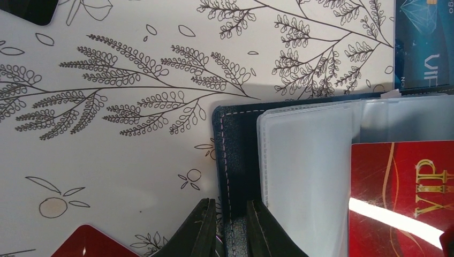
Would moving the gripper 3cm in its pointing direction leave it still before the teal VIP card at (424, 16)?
yes
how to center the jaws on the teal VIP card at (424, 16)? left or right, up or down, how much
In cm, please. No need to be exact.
11cm right / 7cm up
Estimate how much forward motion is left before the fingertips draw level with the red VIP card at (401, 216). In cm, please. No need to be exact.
1cm
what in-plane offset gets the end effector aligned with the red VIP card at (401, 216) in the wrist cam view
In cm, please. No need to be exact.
8cm right / 1cm down
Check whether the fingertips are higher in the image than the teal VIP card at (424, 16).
no
